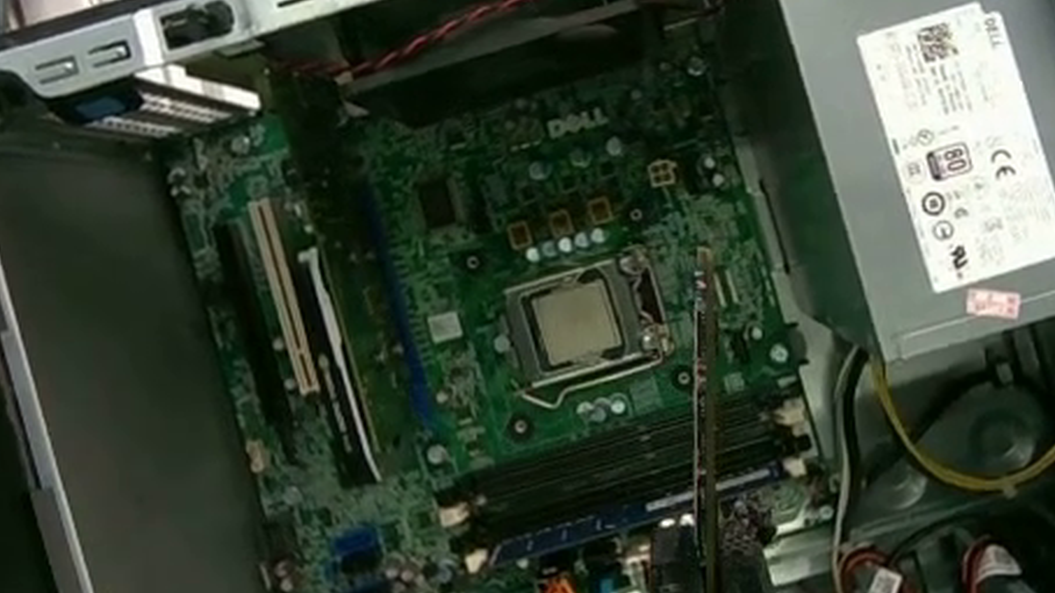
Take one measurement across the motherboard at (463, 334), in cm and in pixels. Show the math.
Real size ≈ 24.1 cm
Endpoints: (230, 392), (765, 260)
Size in pixels = √((765 - 230)² + (392 - 260)²) = 551 px
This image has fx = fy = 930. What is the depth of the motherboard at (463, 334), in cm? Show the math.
Distance from the camera = focal length × real size / size in pixels = 930 × 24.1 / 551 = 40.7 cm
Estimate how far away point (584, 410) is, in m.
0.404
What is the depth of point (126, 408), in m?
0.326
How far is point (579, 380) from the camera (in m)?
0.401
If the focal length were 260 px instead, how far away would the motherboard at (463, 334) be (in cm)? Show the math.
Distance from the camera = focal length × real size / size in pixels = 260 × 24.1 / 551 = 11.4 cm
